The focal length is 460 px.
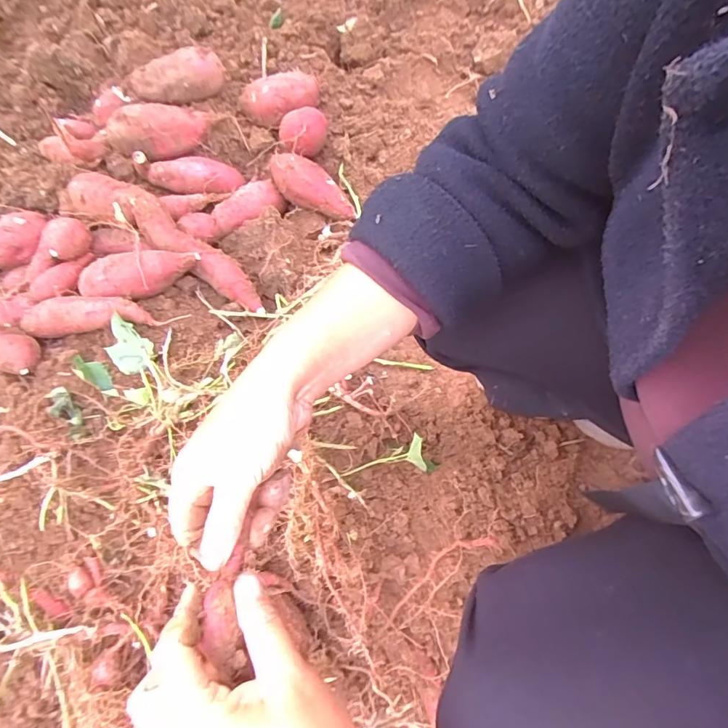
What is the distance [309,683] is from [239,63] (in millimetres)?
1019

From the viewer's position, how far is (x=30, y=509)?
569mm

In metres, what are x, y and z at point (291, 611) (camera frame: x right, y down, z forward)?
(-0.091, 0.313, 0.570)

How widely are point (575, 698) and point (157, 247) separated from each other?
0.748m

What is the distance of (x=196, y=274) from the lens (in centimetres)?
74.1

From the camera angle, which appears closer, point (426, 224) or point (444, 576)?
point (426, 224)

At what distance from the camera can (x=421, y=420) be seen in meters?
0.709

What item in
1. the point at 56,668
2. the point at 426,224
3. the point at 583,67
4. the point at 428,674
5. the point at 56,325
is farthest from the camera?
the point at 56,325

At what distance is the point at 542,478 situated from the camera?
2.073 ft

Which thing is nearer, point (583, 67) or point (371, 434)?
point (583, 67)

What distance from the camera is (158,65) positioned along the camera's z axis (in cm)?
76.2

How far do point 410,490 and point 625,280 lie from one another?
1.604ft

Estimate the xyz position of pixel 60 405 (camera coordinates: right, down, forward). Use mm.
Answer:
(-401, 55, 604)

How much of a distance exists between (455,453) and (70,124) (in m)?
0.857

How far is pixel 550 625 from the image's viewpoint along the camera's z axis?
260mm

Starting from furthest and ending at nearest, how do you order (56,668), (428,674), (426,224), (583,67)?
(428,674) > (56,668) > (426,224) > (583,67)

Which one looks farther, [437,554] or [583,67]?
[437,554]

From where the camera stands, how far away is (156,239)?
2.352 feet

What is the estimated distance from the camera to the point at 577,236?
1.051 feet

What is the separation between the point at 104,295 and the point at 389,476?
494 mm

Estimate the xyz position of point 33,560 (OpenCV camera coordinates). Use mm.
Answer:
(-425, 253, 582)

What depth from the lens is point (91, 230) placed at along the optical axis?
725 mm

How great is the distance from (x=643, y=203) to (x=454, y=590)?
0.542 m
